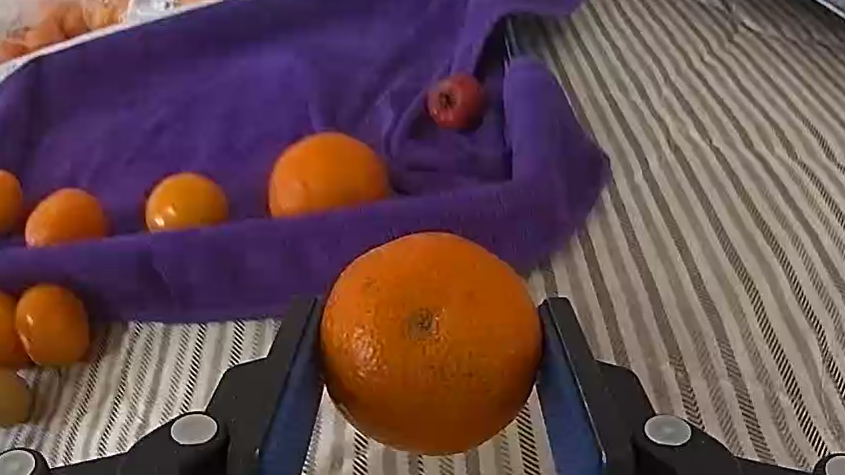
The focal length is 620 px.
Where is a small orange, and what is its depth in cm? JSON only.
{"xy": [321, 173], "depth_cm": 20.5}
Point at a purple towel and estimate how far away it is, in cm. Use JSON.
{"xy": [210, 92], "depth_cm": 33.7}
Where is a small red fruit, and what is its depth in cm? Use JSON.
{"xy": [454, 101], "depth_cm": 24.8}
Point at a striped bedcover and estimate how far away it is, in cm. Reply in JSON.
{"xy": [815, 258], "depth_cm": 17.9}
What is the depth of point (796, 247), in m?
0.185
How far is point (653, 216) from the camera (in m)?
0.214
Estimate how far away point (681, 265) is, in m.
0.193
